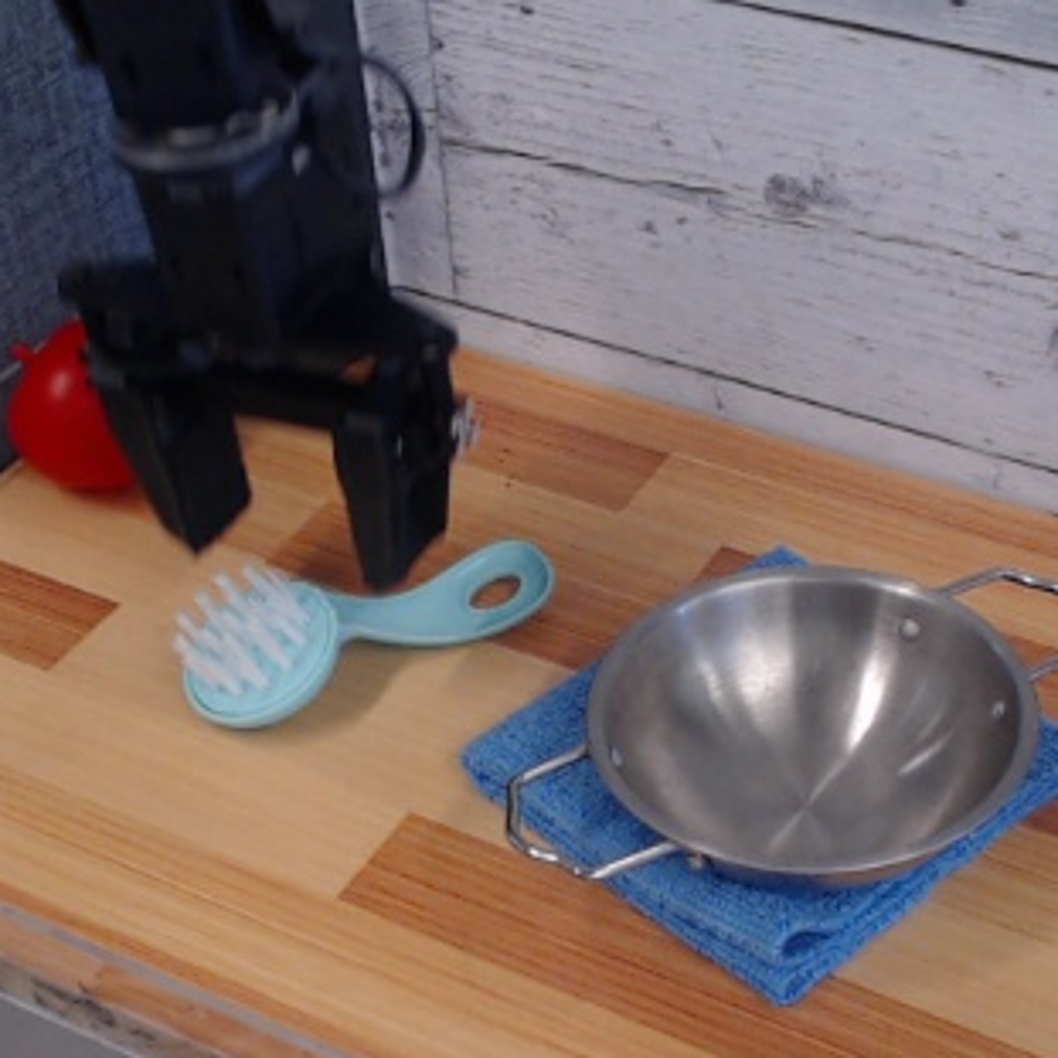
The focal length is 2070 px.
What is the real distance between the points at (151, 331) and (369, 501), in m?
0.07
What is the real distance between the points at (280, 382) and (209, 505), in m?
0.05
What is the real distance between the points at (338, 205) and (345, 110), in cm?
2.0
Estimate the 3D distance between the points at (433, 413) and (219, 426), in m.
0.08
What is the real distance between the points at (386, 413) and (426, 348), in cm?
1.8
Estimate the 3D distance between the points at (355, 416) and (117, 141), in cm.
7.4
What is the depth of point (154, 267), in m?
0.48
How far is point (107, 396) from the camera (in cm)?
48.3
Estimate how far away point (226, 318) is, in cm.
45.4
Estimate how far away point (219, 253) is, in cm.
44.2
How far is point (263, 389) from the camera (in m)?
0.47
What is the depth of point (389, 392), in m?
0.46
